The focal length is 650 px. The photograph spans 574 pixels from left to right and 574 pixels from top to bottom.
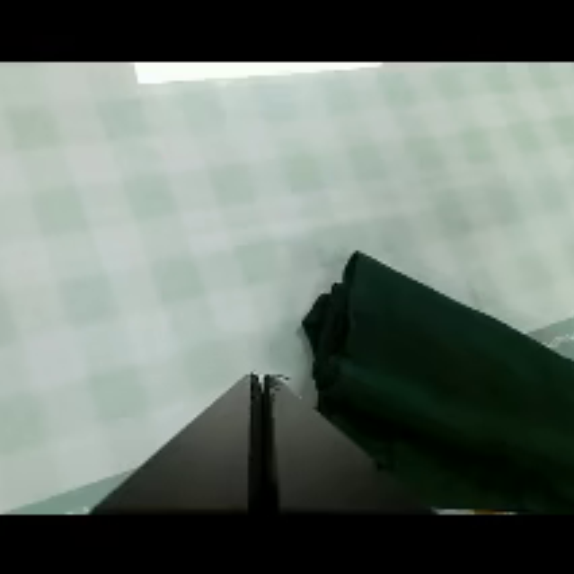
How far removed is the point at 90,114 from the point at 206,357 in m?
0.231

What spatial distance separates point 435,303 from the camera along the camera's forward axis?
58.5cm

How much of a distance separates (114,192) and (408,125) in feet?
1.078

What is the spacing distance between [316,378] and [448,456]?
14.0cm

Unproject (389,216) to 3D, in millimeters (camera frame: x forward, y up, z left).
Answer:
(649, 70, -102)

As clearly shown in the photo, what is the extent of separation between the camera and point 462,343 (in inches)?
22.93

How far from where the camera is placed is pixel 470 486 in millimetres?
578

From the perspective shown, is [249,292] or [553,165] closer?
[249,292]

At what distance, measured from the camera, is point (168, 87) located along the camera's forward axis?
59.3 centimetres

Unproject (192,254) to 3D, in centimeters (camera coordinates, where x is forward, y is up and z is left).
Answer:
(55.2, 2.8, 8.0)

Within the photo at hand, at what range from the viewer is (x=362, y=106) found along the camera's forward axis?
680 mm

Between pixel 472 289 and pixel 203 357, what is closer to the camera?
pixel 203 357

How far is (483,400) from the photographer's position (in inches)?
22.93

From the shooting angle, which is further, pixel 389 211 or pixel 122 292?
pixel 389 211

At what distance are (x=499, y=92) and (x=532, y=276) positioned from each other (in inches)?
8.95

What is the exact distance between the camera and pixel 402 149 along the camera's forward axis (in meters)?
0.683

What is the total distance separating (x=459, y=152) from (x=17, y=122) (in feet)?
1.476

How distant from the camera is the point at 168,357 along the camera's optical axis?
515 mm

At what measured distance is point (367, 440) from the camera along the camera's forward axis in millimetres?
555

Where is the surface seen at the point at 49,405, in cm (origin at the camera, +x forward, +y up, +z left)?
(46.9, -8.7, 17.4)

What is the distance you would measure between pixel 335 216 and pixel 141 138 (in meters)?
0.193
